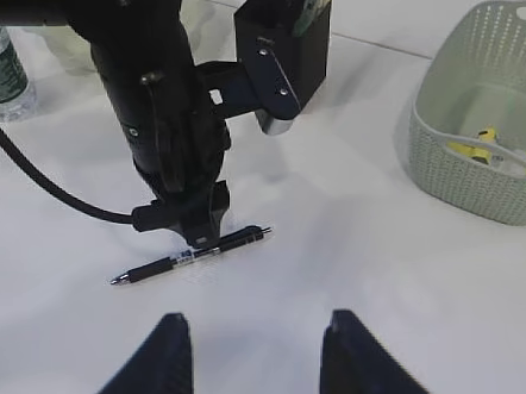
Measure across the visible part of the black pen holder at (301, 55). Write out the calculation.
Real span ≈ 10.8 cm
Edges: (247, 2), (326, 63)
Span in pixels = √((326 − 247)² + (63 − 2)²) = 100 px
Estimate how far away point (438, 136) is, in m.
0.474
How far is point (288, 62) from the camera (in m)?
0.572
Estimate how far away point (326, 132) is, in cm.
60.8
